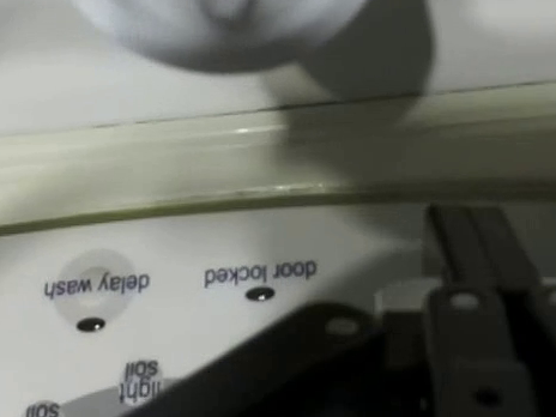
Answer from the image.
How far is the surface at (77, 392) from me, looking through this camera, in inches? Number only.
7.5
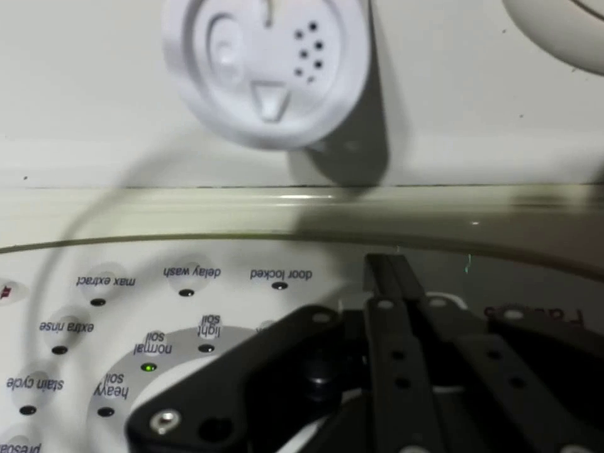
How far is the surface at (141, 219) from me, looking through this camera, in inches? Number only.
8.2
